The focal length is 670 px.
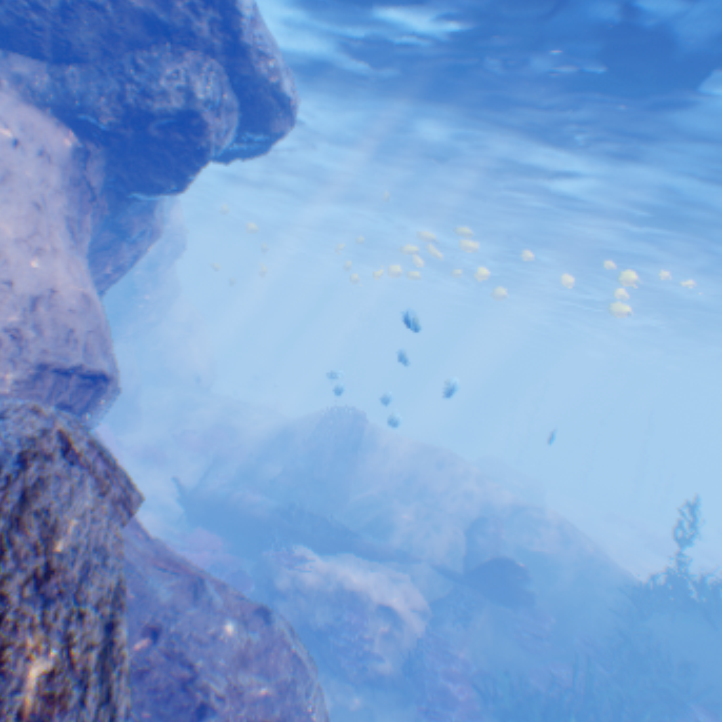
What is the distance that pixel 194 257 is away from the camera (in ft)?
216

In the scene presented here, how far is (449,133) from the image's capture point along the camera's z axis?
18.7 metres

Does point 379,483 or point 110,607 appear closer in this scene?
point 110,607

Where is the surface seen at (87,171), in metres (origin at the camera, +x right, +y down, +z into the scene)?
(-4.07, -2.84, 9.74)

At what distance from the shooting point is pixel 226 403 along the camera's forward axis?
1293 inches

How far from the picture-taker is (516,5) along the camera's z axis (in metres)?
11.4

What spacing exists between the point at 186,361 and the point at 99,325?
28.8 m

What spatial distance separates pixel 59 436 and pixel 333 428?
2190 centimetres

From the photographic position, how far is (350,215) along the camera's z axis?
1365 inches

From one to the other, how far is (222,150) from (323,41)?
5893 millimetres

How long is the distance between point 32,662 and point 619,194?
66.7ft

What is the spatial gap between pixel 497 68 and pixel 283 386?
61.2m

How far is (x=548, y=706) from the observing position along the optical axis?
16.2m

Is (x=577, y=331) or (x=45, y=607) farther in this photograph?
(x=577, y=331)

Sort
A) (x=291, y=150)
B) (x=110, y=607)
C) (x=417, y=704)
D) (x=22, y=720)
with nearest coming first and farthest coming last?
(x=22, y=720)
(x=110, y=607)
(x=417, y=704)
(x=291, y=150)

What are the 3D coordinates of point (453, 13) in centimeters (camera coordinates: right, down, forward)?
(174, -658, 1222)

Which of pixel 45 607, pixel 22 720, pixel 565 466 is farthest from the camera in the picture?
pixel 565 466

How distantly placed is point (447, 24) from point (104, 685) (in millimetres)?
12733

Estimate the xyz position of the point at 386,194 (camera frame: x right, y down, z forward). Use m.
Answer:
(0.98, -6.63, 26.09)

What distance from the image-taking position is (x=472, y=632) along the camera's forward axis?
1816 centimetres

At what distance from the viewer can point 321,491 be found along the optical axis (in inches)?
908

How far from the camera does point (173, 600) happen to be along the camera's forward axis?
7788 millimetres

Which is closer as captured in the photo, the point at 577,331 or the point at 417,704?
the point at 417,704
